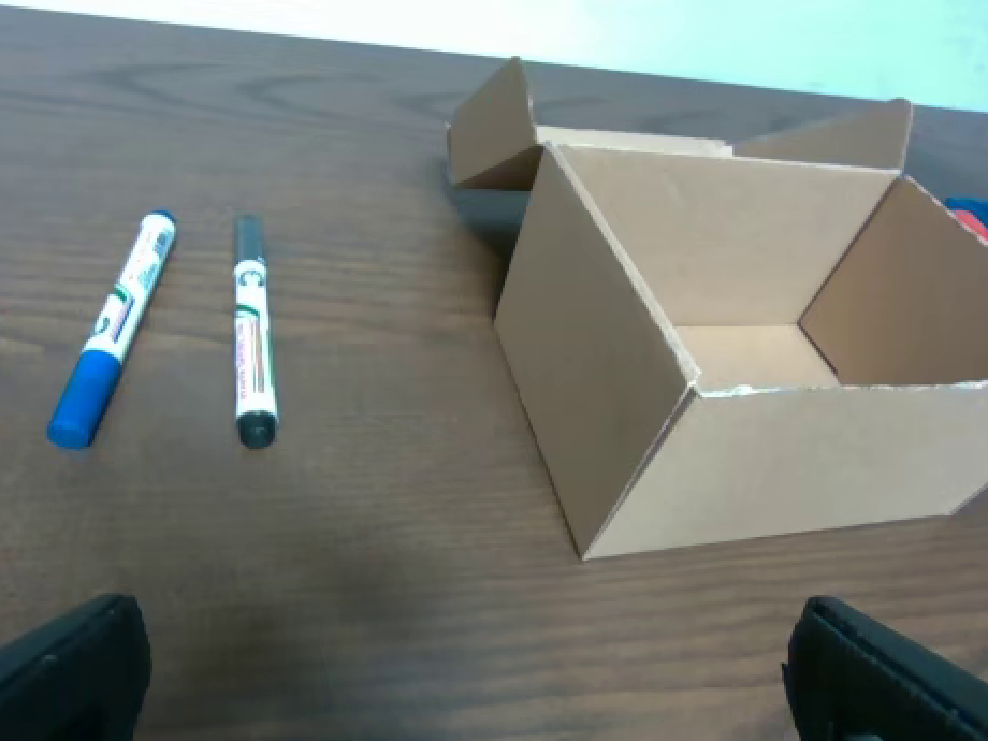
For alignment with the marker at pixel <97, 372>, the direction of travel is left.
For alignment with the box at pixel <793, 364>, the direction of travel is right.
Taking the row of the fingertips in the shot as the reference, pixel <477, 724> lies below it.
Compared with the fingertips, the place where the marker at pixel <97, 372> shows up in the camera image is higher.
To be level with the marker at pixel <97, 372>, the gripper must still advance 0.170 m.
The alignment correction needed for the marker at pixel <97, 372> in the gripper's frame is 0.139 m left and 0.039 m down.
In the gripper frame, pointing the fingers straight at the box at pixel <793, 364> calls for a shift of 0.178 m right and 0.080 m down.
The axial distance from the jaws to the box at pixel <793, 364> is 0.271 m.
